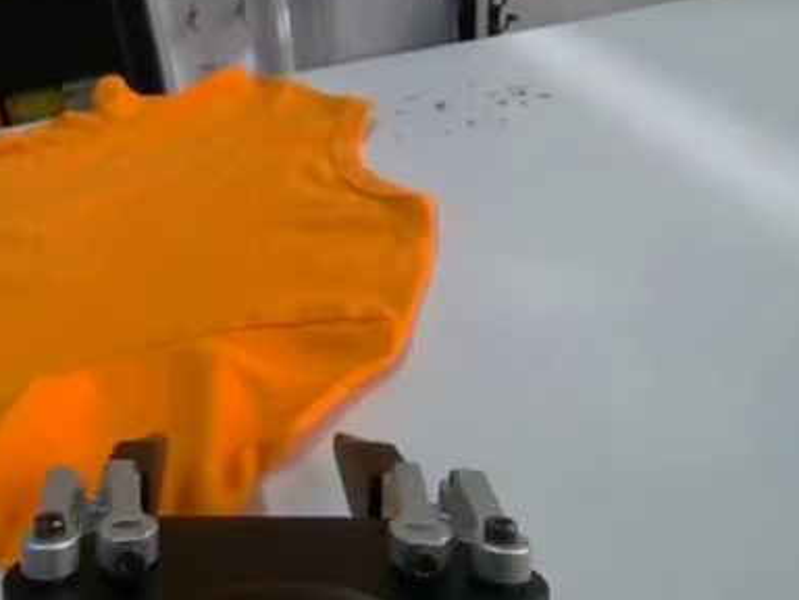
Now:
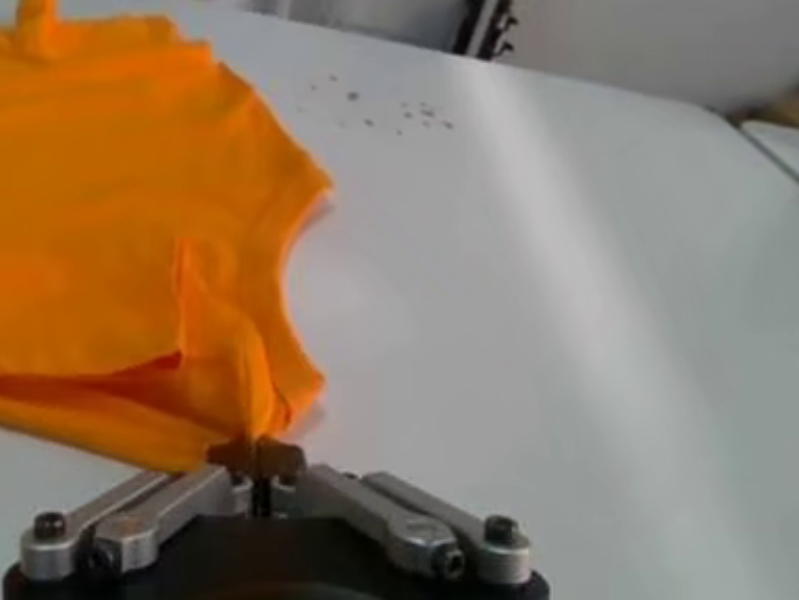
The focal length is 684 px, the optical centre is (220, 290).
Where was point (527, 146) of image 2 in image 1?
[631, 84]
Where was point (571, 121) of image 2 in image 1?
[656, 46]
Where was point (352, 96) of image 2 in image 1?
[440, 106]
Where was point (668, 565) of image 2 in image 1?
out of view
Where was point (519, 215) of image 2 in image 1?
[670, 147]
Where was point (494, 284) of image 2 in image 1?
[693, 217]
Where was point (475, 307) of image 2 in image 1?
[691, 245]
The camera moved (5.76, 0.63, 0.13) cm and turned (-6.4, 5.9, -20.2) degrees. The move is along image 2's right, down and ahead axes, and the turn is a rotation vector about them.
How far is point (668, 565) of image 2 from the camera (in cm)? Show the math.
Same point in image 1: out of view, so can't triangulate
Estimated depth ≈ 22.2 cm
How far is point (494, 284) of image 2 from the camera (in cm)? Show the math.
Same point in image 1: (693, 217)
Lens distortion: small
Corrected for the turn = (693, 217) rotated by (6.4, -5.9, 20.2) degrees = (608, 295)
Disparity in x = 608 - 494 = 114 px
Pixels from centre = 608 - 220 = 388 px
Depth = (focal length * move right - pixels from centre * move ahead) / disparity = (684 * 5.76 - 388 * 0.13) / 114 = (3939.84 - 50.44) / 114 = 3889.4 / 114 = 34.1 cm
